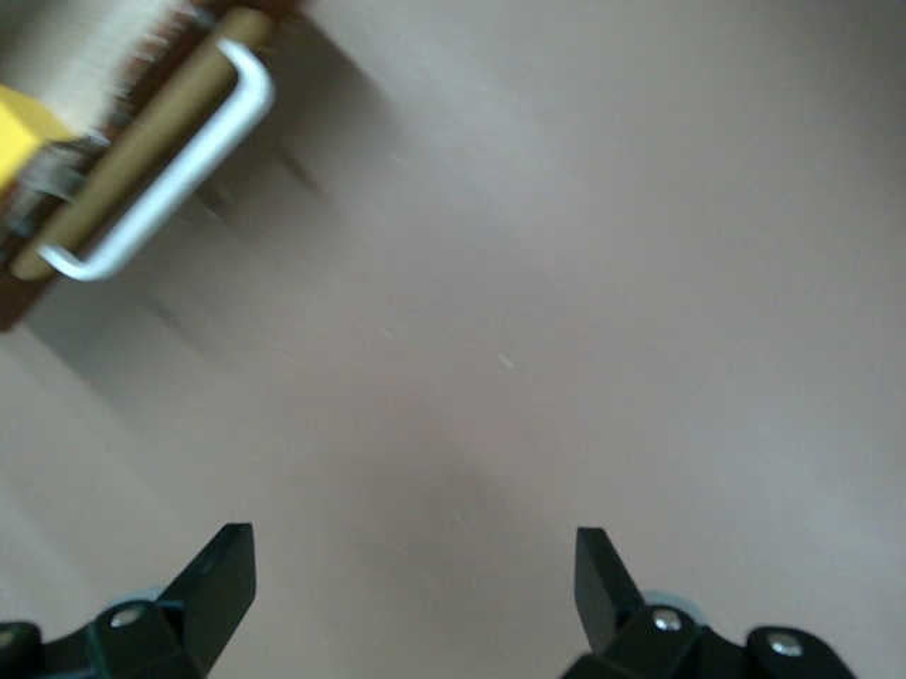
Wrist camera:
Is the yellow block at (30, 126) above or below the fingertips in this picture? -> The yellow block at (30, 126) appears above the fingertips in the picture.
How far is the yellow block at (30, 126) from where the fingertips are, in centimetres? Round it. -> The fingertips are 32 centimetres from the yellow block at (30, 126).
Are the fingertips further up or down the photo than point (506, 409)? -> In the photo, the fingertips appear further down.
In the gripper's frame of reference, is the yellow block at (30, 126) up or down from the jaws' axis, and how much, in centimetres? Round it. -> For the arm to point straight at the yellow block at (30, 126), its up/down shift in the gripper's frame is 16 centimetres up.
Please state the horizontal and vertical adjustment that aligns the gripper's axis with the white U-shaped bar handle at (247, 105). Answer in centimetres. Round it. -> The in-plane displacement from the gripper axis to the white U-shaped bar handle at (247, 105) amounts to 11 centimetres left and 18 centimetres up.
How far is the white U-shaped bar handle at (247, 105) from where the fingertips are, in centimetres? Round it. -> The fingertips are 27 centimetres from the white U-shaped bar handle at (247, 105).
